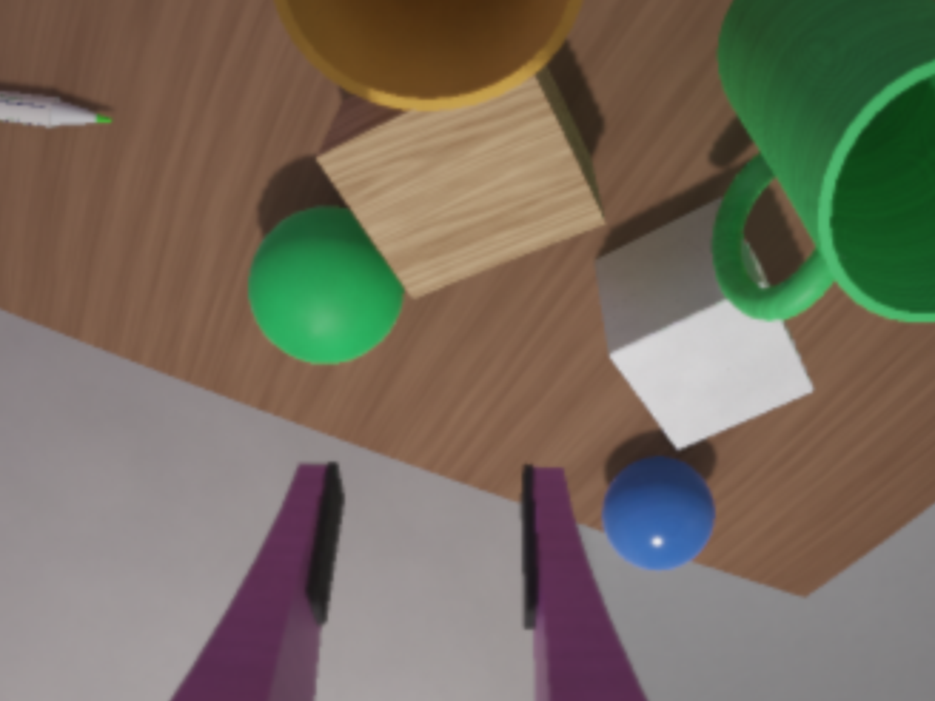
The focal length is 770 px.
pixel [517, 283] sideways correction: right: 2 cm
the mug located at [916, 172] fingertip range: 19 cm
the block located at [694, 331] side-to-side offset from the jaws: right: 8 cm
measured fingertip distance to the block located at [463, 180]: 11 cm
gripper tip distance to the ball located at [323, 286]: 12 cm
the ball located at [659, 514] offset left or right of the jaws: right: 9 cm
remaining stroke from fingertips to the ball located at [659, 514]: 11 cm
